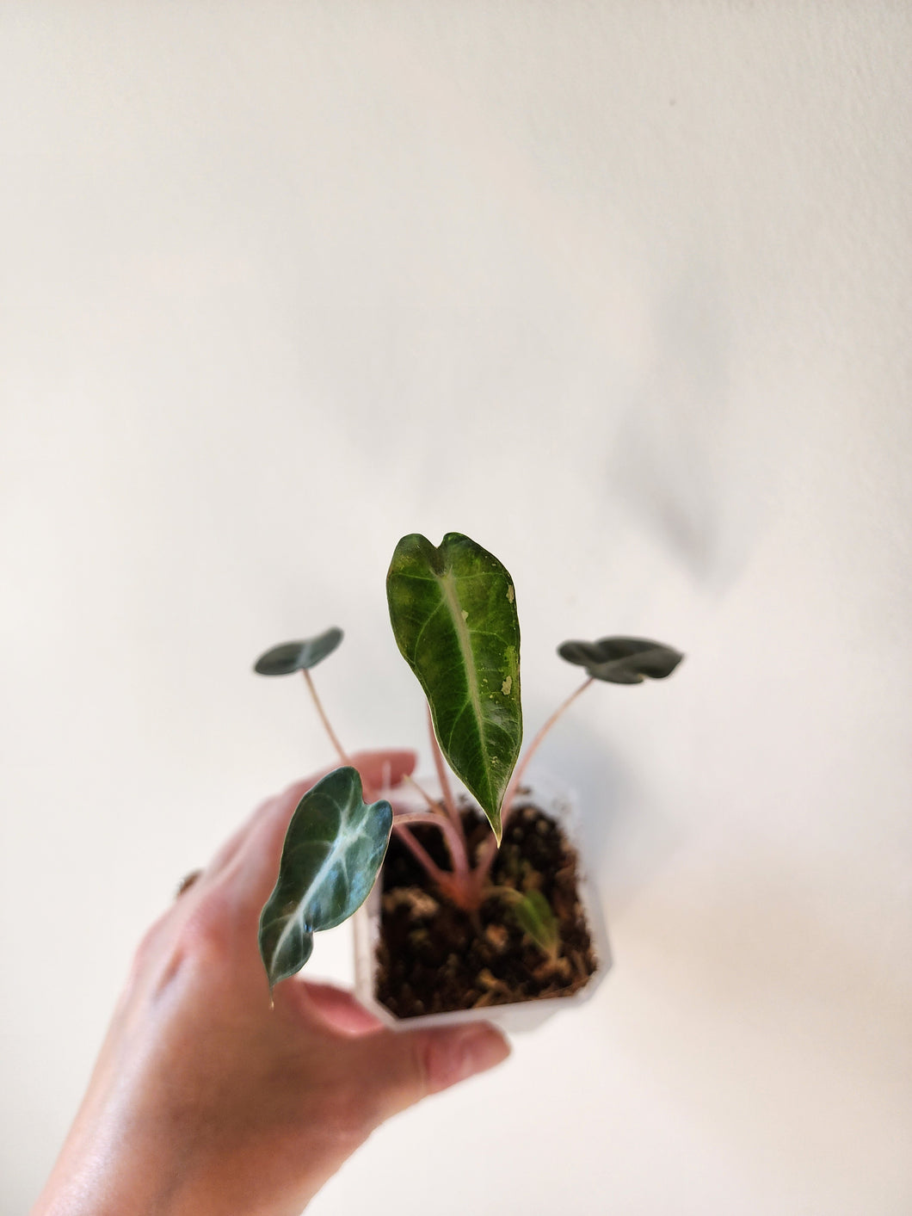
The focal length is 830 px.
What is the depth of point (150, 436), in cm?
32.6
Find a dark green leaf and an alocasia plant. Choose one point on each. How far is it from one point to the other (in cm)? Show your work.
Dark green leaf: pixel (462, 657), depth ≈ 22.0 cm
Alocasia plant: pixel (464, 737), depth ≈ 21.1 cm
Offset across the image ≈ 2.0 cm
Depth offset = 22.0 - 21.1 = 0.9 cm
Straight-line distance = √(offset across the image² + depth offset²) = √(2.0² + 0.9²) = 2.2 cm
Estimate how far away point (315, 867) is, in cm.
24.5
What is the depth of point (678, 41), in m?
0.247
